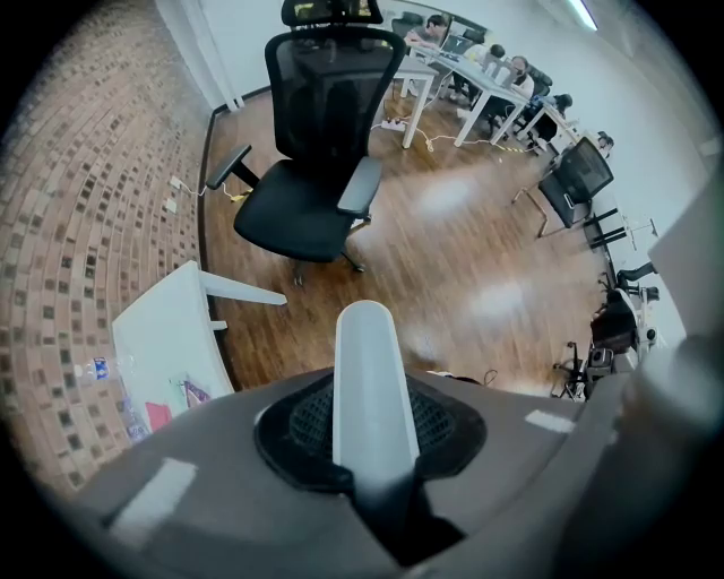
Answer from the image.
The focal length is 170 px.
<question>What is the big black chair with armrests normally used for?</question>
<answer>It is used for sitting on, usually at a desk.</answer>
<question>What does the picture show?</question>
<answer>A fisheye view of an office with a wooden floor, a brick wall, a black office chair, white tables and people sitting at desks in the background.</answer>
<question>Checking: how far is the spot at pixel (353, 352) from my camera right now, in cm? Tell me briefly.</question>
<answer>Somewhere near 8.0 cm.</answer>
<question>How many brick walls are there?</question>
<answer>Just one.</answer>
